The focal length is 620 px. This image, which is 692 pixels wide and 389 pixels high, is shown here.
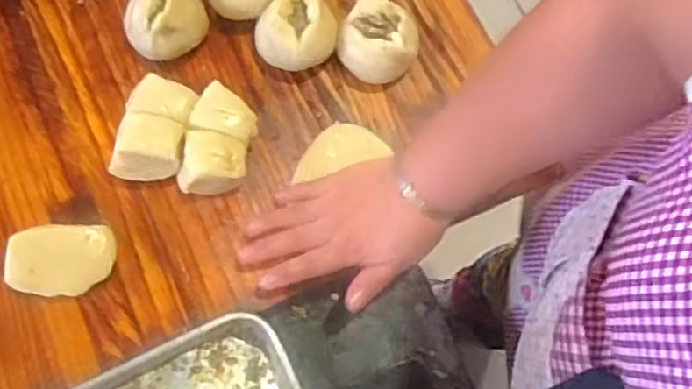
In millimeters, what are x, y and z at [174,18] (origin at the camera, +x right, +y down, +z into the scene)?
(-154, -158, 535)

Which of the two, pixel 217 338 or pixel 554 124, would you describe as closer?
pixel 554 124

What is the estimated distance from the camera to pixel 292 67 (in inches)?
22.53

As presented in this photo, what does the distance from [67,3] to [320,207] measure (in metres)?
0.331

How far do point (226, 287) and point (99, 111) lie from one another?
20.9cm

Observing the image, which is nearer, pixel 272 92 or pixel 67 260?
pixel 67 260

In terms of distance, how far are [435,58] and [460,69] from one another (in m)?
0.027

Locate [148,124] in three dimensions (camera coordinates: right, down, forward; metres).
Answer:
(-0.172, -0.060, 0.522)

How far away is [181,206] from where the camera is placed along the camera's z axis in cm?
55.5

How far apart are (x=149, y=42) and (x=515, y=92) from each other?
0.326 meters

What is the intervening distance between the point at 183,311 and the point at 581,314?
31.8 centimetres

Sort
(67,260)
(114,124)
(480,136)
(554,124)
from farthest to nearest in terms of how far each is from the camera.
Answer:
(114,124) → (67,260) → (480,136) → (554,124)

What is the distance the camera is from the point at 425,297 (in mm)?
618

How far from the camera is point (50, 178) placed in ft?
1.799

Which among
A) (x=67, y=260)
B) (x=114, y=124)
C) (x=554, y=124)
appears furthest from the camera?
(x=114, y=124)

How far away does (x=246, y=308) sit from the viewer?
1.772ft

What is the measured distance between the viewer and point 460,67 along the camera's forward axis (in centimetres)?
61.5

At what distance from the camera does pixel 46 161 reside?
1.811 ft

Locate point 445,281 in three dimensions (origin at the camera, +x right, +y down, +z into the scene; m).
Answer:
(0.192, 0.170, 1.257)

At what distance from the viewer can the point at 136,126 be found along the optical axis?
52.0cm

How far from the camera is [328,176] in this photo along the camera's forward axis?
549mm

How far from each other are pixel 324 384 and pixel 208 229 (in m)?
0.181

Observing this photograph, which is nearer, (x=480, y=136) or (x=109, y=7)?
(x=480, y=136)
